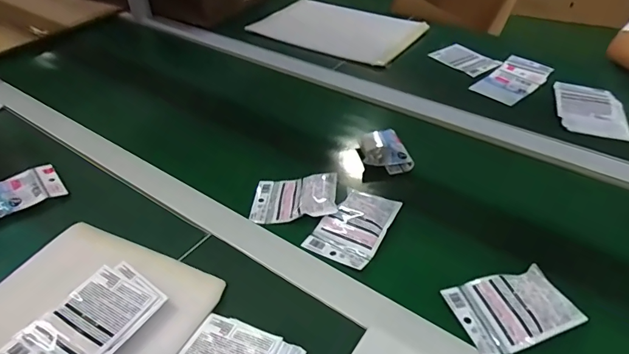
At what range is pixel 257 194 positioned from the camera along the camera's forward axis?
2.292ft

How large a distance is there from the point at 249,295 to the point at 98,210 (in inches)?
20.95

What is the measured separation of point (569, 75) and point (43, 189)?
1127mm

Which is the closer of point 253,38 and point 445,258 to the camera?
point 445,258

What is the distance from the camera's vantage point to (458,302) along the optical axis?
54.1 cm

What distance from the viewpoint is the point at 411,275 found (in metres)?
0.57

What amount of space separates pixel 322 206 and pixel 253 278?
0.15 metres

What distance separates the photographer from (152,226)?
3.437 feet

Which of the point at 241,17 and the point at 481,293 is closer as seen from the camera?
the point at 481,293

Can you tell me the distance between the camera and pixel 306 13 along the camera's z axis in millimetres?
1202

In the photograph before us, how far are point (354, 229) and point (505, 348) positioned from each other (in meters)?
0.24

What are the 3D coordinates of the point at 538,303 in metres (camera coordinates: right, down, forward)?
(0.259, 0.146, 0.513)

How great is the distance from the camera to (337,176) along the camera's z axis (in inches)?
27.41

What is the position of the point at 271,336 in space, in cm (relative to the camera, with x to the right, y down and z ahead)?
(-4.7, 17.3, 48.2)

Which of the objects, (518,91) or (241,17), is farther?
(241,17)

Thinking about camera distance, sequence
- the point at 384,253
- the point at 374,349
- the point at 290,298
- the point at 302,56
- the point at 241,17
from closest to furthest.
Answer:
the point at 374,349 < the point at 290,298 < the point at 384,253 < the point at 241,17 < the point at 302,56

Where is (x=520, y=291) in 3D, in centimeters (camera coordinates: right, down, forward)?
(24.6, 13.6, 53.0)

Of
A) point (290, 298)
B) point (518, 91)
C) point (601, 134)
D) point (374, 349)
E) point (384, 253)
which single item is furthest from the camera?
point (518, 91)

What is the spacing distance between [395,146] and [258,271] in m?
0.33

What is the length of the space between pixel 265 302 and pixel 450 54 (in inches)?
30.32

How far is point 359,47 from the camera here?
4.309ft

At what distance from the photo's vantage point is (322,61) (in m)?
1.30

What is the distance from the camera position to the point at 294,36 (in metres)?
1.20
